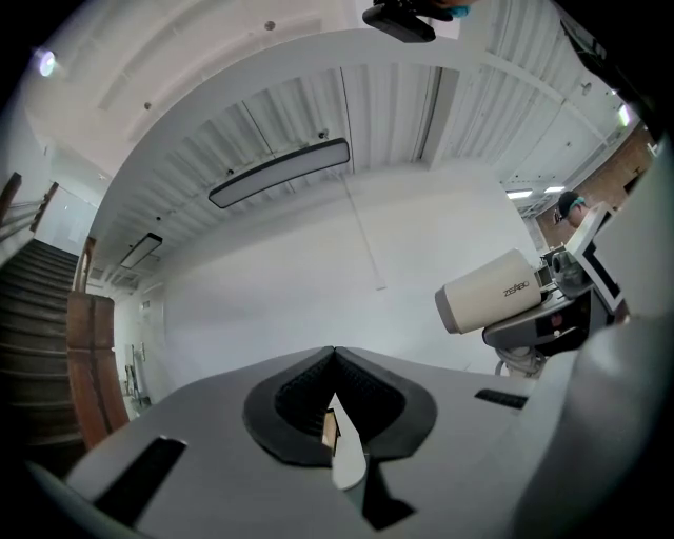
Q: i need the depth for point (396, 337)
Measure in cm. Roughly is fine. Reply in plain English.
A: The depth of point (396, 337) is 109 cm.
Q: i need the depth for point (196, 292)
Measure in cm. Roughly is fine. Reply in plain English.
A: The depth of point (196, 292) is 148 cm.
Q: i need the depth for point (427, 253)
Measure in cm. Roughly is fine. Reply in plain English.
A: The depth of point (427, 253) is 118 cm.
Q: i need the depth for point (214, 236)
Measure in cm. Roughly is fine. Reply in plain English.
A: The depth of point (214, 236) is 160 cm.
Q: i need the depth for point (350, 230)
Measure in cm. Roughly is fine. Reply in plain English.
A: The depth of point (350, 230) is 133 cm.
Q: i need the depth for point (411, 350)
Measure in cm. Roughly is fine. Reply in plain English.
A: The depth of point (411, 350) is 105 cm.
